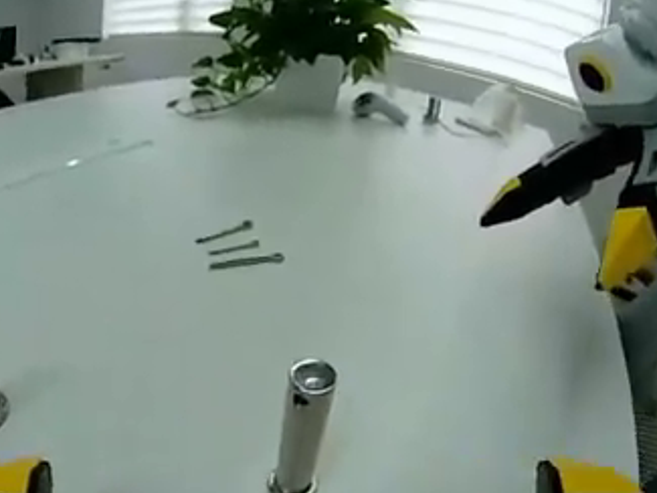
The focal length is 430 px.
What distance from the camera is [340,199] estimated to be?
42.2 centimetres

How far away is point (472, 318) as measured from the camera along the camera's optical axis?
267mm

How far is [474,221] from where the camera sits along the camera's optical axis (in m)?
0.429

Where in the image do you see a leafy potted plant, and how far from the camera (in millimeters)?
[304,17], 743 millimeters

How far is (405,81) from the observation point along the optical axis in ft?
7.471

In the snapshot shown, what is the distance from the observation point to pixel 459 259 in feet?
1.128

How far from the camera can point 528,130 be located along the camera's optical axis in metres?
1.380

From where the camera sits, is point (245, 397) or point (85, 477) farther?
point (245, 397)

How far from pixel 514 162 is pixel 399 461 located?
29.67 inches

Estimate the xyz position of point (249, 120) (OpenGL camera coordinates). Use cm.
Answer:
(-13.4, 22.3, -71.9)

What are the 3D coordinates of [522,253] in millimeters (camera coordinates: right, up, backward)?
(185, -4, -379)

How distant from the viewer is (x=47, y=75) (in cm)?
286.4

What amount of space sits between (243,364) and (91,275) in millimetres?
125

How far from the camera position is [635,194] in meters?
0.189

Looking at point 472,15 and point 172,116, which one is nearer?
point 172,116

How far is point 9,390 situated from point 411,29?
0.854 metres

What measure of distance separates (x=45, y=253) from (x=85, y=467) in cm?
18.7

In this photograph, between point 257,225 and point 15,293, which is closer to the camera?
point 15,293
